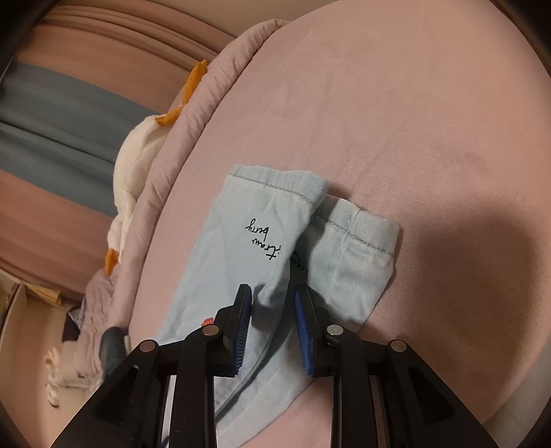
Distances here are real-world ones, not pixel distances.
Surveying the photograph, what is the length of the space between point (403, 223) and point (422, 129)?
0.179ft

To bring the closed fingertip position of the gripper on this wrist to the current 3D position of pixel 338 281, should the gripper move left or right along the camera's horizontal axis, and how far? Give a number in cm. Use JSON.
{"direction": "right", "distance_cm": 2.9}

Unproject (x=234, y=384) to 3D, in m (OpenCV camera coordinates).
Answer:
(-0.028, 0.102, 0.119)

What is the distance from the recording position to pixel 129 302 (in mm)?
589

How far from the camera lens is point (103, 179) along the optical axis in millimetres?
977

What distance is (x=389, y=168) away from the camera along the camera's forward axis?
0.312 feet

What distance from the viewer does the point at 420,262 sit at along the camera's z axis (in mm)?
74

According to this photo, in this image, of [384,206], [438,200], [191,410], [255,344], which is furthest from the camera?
[255,344]

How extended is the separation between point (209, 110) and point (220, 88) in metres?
0.069

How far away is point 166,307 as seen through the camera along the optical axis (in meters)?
0.310

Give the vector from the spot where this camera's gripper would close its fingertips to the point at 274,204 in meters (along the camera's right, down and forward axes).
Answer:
(-0.001, -0.056, 0.000)

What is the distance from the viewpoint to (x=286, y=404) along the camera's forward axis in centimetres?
9.2

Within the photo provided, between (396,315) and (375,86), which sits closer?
(396,315)

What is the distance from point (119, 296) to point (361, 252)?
31.35 inches

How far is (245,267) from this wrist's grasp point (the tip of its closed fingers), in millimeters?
27

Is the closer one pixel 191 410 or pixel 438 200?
pixel 191 410

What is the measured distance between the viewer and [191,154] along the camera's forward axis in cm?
46.7

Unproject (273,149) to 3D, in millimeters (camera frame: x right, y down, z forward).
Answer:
(-1, -79, 183)

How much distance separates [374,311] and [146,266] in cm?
61.9

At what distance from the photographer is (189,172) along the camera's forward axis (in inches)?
16.46

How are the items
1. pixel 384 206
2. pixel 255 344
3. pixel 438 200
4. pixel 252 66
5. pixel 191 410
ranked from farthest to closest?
pixel 252 66 → pixel 255 344 → pixel 384 206 → pixel 438 200 → pixel 191 410

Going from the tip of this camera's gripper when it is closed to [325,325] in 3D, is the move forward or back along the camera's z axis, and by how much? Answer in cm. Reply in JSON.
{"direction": "back", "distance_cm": 5.1}

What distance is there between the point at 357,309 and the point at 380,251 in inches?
1.10

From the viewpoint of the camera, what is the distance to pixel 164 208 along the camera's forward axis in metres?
0.526

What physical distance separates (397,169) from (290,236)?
0.067m

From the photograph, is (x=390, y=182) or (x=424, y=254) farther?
(x=390, y=182)

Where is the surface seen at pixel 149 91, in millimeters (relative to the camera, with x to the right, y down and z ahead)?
(-760, -875, 900)
